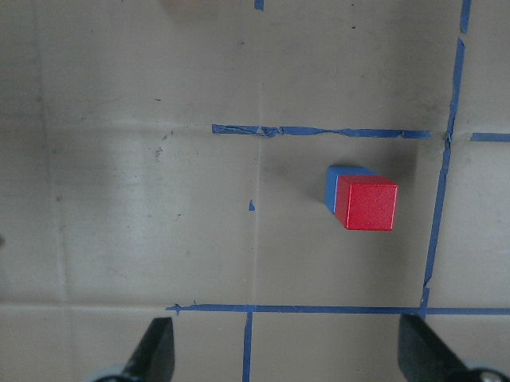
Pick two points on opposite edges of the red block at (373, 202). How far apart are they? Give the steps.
True span ≈ 6.0 cm
Edge pixels: (336, 201), (395, 203)
Apparent span = √((395 - 336)² + (203 - 201)²) = 59 px
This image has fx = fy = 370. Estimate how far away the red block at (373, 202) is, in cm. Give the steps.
Depth = focal length × true span / apparent span = 370 × 6.0 / 59 = 37.6 cm
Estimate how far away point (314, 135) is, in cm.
44.9
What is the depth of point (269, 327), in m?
0.51
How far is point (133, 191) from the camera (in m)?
0.46
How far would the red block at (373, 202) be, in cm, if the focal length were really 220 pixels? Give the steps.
Depth = focal length × true span / apparent span = 220 × 6.0 / 59 = 22.4 cm
